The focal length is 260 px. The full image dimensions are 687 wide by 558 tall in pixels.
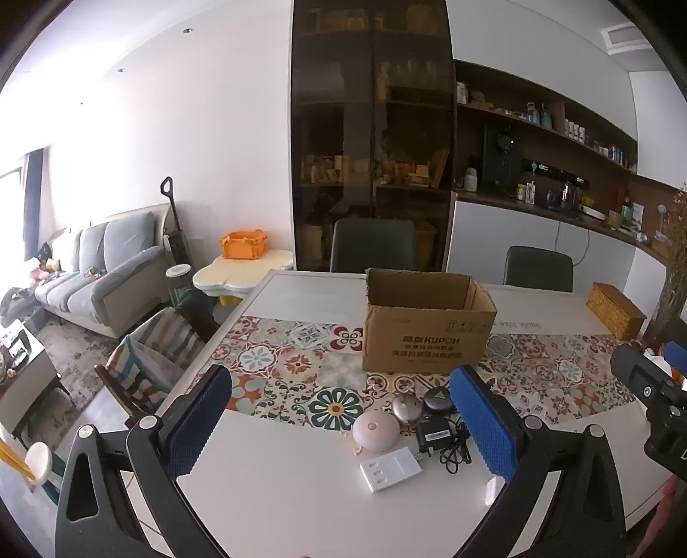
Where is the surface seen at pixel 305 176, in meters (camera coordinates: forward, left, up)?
(1.336, 0.189, 0.629)

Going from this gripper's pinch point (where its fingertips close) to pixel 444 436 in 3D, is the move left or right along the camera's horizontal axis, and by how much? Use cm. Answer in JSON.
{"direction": "right", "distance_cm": 15.1}

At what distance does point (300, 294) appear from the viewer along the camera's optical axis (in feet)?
2.510

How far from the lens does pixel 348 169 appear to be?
1.293 m

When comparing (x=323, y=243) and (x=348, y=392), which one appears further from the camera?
(x=323, y=243)

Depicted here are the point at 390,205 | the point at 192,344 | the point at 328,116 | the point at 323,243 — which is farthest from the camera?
the point at 323,243

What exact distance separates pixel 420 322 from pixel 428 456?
0.715ft

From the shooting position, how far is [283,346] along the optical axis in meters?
0.561

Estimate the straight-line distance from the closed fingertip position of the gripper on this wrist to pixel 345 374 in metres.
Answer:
0.379

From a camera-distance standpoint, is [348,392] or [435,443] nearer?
[435,443]

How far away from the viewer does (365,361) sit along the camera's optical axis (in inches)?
18.71

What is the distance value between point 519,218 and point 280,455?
4.589ft

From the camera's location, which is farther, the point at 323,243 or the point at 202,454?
the point at 323,243

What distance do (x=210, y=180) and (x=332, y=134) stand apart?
1.070 m

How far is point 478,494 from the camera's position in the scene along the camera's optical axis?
0.824ft

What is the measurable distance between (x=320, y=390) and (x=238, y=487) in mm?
228

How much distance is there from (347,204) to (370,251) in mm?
380

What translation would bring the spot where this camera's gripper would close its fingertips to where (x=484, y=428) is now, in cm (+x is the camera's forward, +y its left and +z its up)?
(-5.7, -5.1, -1.3)

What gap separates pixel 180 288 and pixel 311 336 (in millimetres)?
1330

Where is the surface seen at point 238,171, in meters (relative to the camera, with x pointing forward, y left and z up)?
(1.643, 0.732, 0.863)

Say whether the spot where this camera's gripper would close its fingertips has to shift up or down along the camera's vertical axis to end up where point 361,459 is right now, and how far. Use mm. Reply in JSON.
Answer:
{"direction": "down", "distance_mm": 209}

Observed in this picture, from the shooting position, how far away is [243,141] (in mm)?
1544

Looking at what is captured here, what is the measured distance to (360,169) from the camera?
127.9 cm

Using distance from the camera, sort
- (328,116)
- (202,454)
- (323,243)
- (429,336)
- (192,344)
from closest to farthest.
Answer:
(202,454), (429,336), (192,344), (328,116), (323,243)

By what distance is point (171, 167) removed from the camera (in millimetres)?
1670

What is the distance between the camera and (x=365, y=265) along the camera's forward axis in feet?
3.813

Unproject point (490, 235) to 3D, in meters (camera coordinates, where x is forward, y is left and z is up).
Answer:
(1.161, -0.755, 0.286)
